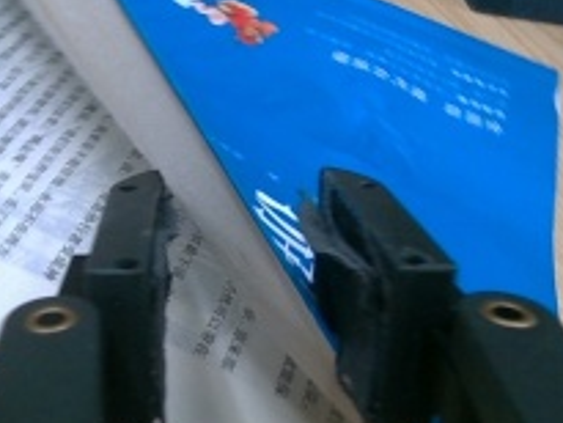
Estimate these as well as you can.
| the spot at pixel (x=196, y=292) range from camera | 146 millimetres. |
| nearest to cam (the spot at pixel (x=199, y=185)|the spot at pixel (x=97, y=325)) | The spot at pixel (x=97, y=325). |
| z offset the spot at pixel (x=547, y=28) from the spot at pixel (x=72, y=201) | 141 millimetres. |
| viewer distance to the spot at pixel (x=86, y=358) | 61 millimetres. |
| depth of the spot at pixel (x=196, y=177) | 110 millimetres. |
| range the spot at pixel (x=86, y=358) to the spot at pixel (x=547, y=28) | 292 millimetres. |
